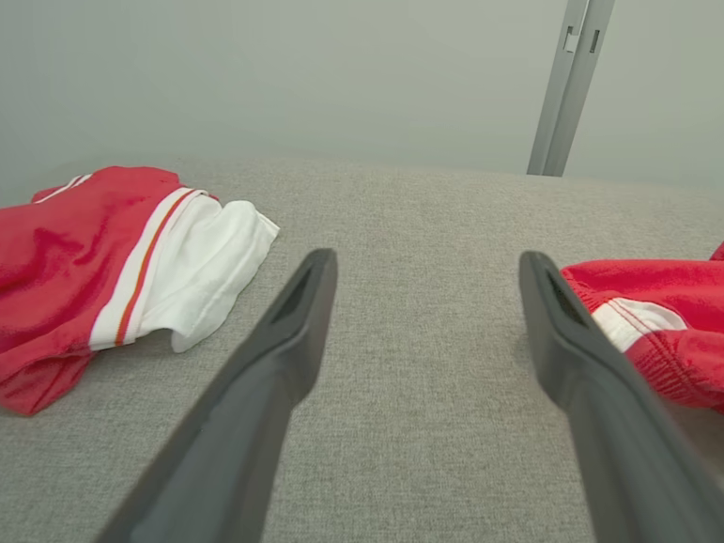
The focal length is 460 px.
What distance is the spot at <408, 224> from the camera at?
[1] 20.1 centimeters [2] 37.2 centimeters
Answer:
2
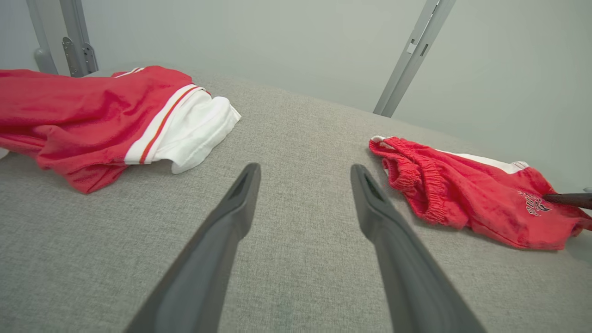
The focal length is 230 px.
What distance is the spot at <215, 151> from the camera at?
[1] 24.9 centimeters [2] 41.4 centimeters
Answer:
1
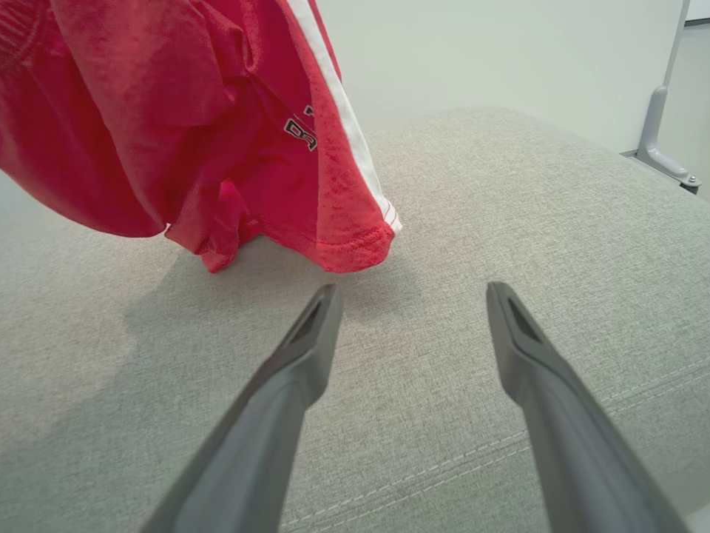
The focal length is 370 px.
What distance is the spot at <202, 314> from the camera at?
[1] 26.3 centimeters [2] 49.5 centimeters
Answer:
1
